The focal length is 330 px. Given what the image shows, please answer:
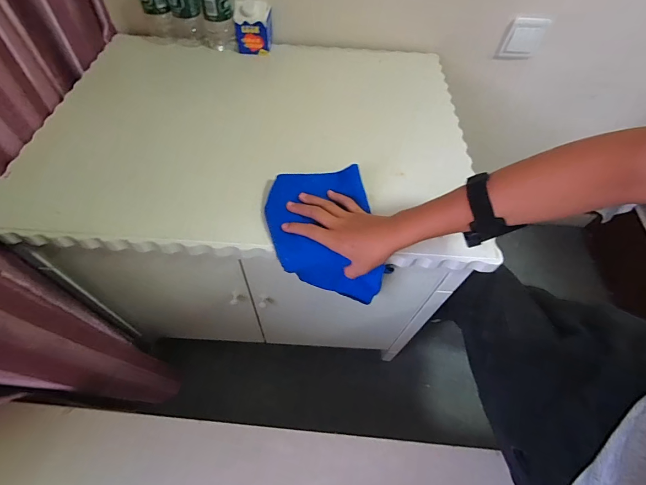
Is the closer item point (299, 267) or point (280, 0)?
point (299, 267)

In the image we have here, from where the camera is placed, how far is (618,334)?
0.475m

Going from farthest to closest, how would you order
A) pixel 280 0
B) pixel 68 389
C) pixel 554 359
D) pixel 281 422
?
pixel 281 422, pixel 280 0, pixel 68 389, pixel 554 359

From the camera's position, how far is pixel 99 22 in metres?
0.730

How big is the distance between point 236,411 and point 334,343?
305 mm

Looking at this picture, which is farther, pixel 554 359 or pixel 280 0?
pixel 280 0

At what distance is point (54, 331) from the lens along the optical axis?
468mm

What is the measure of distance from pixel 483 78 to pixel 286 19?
54.2cm

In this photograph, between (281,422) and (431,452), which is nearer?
(431,452)

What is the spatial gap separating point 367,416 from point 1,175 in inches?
37.89

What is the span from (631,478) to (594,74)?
0.965 m

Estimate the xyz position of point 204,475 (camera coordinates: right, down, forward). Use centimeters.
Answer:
(-16.6, 32.5, 45.6)

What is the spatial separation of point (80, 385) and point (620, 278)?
1644mm

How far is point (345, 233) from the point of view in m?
0.449

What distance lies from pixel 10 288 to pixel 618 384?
2.474 feet

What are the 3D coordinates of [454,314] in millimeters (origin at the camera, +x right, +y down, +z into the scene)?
(257, 141, 650)

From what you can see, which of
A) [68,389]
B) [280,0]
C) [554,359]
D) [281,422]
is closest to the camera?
[554,359]

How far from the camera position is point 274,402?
885mm

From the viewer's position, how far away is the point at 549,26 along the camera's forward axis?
763 mm

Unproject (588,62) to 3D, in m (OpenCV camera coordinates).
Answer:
(0.661, -0.451, 0.826)

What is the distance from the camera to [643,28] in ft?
2.497

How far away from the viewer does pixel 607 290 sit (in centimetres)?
124.2

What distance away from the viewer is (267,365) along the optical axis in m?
0.938
